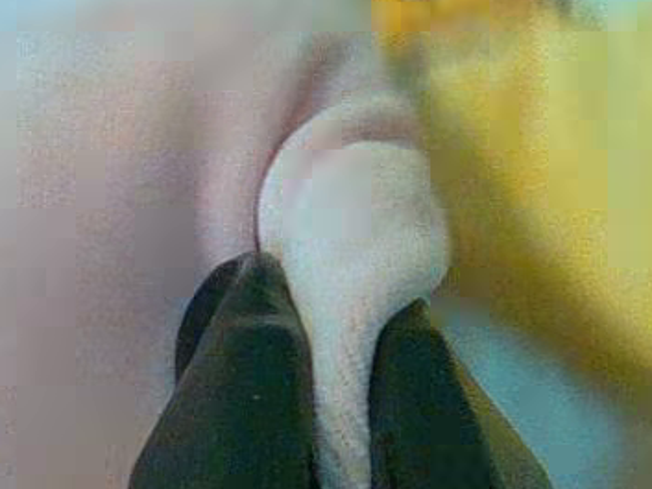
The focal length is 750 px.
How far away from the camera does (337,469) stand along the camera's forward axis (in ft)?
0.219

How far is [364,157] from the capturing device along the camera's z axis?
10.0 centimetres

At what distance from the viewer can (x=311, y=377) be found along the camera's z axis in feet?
0.228

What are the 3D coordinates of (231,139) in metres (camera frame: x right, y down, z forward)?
(-0.014, -0.016, 0.112)

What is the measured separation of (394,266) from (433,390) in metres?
0.017

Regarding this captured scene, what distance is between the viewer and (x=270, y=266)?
0.278 ft

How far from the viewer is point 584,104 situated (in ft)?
0.772

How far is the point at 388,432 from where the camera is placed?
2.53 inches

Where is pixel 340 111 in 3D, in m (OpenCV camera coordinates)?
(0.002, -0.019, 0.110)

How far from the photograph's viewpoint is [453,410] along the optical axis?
0.066 meters

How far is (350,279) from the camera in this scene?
78 mm

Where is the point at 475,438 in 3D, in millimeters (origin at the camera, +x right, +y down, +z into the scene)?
(12, 16, 64)

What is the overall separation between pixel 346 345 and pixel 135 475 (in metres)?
0.023

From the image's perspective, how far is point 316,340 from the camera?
0.074m
